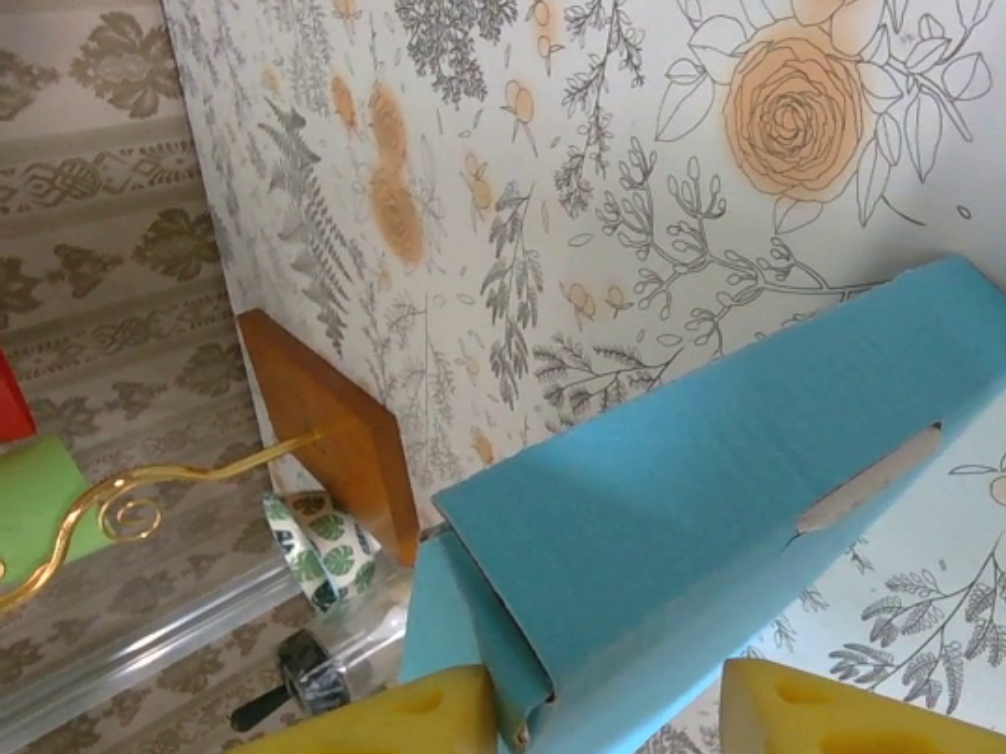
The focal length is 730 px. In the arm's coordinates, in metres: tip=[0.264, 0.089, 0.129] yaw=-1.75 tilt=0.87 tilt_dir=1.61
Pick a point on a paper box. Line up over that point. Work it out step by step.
Paper box: at (600, 568)
Where the gripper would land: (611, 697)
Error right in the picture ≈ -0.005 m
Error up in the picture ≈ 0.018 m
Picture right, in the arm's axes = (cos(yaw), sin(yaw)) = (cos(-1.75), sin(-1.75)) = (-0.178, -0.984)
Picture up, in the arm's axes = (-sin(yaw), cos(yaw)) = (0.984, -0.178)
Move = error right × picture right + error up × picture up = -0.005 × (-0.178, -0.984) + 0.018 × (0.984, -0.178) = (0.019, 0.002) m
Goal = tip + move = (0.264, 0.089) + (0.019, 0.002) = (0.283, 0.091) m
Distance to move = √(0.019² + 0.002²) = 0.019 m
Already lined up (within 0.02 m)? 0.019 < 0.02, so yes
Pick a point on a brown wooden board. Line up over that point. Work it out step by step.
Brown wooden board: at (359, 458)
Where the gripper would land: (611, 697)
Error right in the picture ≈ -0.347 m
Error up in the picture ≈ -0.205 m (as if seen from straight overhead; perspective puts the point's pixel above the landing spot)
Picture right, in the arm's axes = (cos(yaw), sin(yaw)) = (cos(-1.75), sin(-1.75)) = (-0.178, -0.984)
Picture up, in the arm's axes = (-sin(yaw), cos(yaw)) = (0.984, -0.178)
Move = error right × picture right + error up × picture up = -0.347 × (-0.178, -0.984) + (-0.205) × (0.984, -0.178) = (-0.140, 0.378) m
Goal = tip + move = (0.264, 0.089) + (-0.140, 0.378) = (0.124, 0.467) m
Distance to move = √((-0.140)² + 0.378²) = 0.403 m
Already lined up (within 0.02 m)? 0.403 ≥ 0.02, so no
